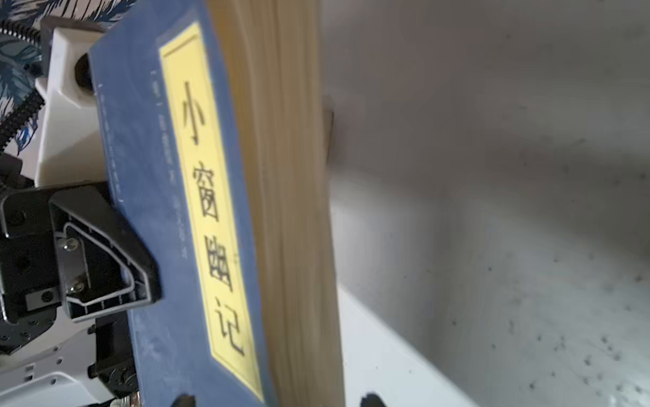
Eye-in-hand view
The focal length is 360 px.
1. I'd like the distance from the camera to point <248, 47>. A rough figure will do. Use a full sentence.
Point <248, 47> appears at a camera distance of 76 mm.
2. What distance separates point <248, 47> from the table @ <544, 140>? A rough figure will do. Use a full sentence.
In the real scene, point <248, 47> and the table @ <544, 140> are separated by 120 mm, point to point.
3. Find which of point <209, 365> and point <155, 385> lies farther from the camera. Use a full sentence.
Measured from the camera, the farther of point <209, 365> and point <155, 385> is point <155, 385>.
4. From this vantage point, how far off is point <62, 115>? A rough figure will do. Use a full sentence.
In camera coordinates, point <62, 115> has a depth of 167 mm.
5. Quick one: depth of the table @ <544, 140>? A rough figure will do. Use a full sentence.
The distance from the camera to the table @ <544, 140> comes out to 147 mm.
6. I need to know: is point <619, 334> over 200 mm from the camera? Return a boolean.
False
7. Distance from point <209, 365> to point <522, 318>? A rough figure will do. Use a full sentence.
The straight-line distance between point <522, 318> and point <209, 365> is 123 mm.
